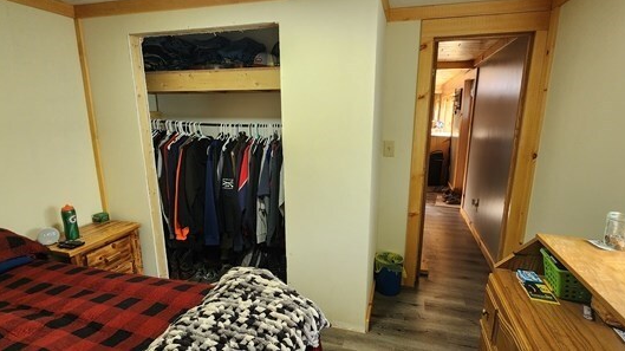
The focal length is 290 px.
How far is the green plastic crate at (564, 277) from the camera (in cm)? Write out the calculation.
Edge pixels: (539, 250), (589, 303)
True size ≈ 29.3 cm
Size in pixels = √((589 − 539)² + (303 − 250)²) = 73 px
Distance from the camera = focal length × true size ÷ size in pixels = 290 × 29.3 ÷ 73 = 116.4 cm
